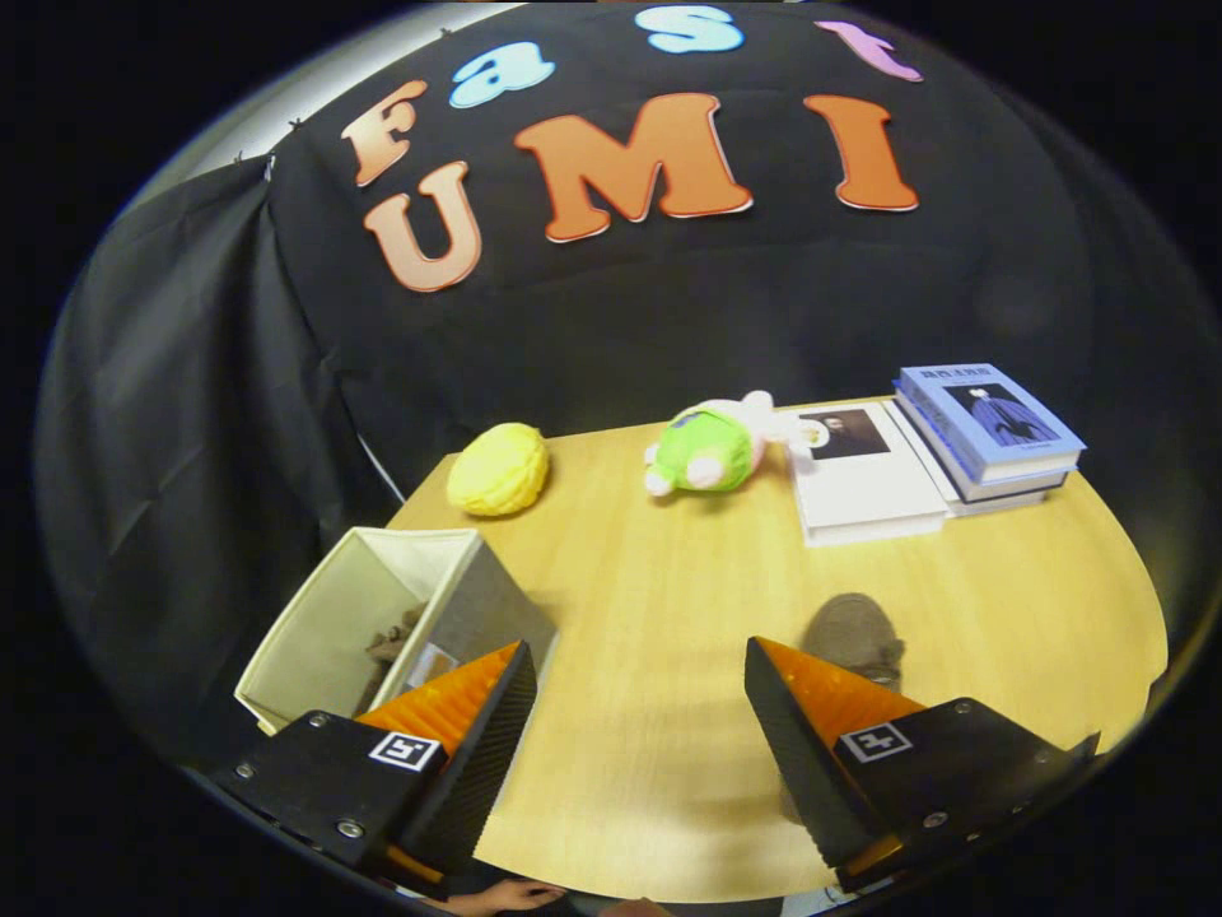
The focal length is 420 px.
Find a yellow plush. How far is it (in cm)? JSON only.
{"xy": [498, 468], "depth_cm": 56.0}
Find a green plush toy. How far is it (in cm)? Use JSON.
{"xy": [705, 450], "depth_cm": 44.6}
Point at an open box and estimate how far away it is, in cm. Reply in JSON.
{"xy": [390, 624], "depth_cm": 37.3}
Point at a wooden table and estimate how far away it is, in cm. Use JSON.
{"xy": [653, 610], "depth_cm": 39.9}
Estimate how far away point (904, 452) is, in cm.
44.6
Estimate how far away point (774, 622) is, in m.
0.351
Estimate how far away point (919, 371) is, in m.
0.496
